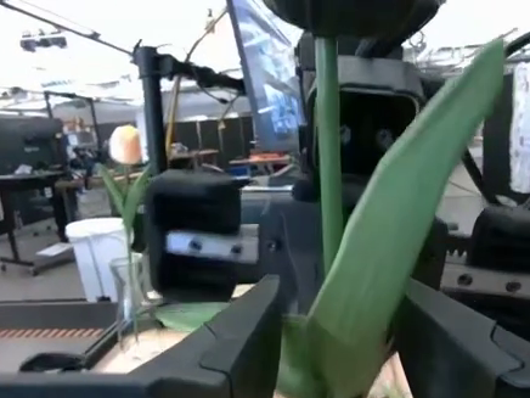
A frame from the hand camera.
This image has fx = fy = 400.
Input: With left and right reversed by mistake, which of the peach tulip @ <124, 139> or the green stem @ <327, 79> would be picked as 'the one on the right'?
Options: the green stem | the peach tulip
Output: the peach tulip
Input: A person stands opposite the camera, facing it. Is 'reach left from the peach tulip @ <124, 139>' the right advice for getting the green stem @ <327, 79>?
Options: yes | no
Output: yes
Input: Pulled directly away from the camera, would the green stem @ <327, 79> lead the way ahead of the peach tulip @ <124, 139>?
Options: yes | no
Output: no
